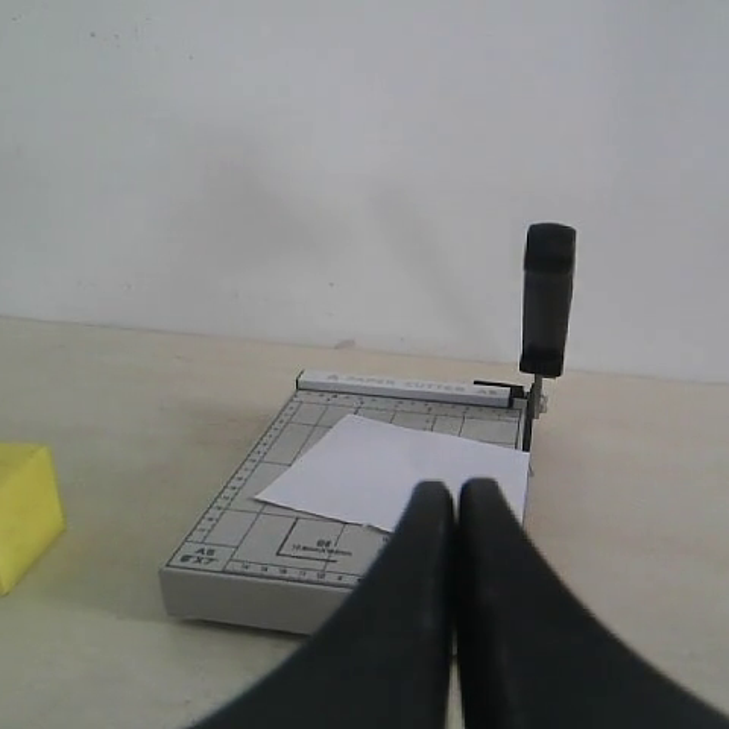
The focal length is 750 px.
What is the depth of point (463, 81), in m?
0.622
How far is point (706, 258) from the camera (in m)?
0.645
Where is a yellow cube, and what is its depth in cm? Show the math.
Location: (17, 497)
Edges: (20, 444), (20, 577)
Apparent size = 577 - 444 = 133 px
Real size ≈ 7.6 cm
Distance from the camera = focal length * real size / apparent size = 750 * 7.6 / 133 = 42.9 cm
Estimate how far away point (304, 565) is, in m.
0.393
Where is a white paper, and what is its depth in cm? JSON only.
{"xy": [359, 477], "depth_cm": 46.8}
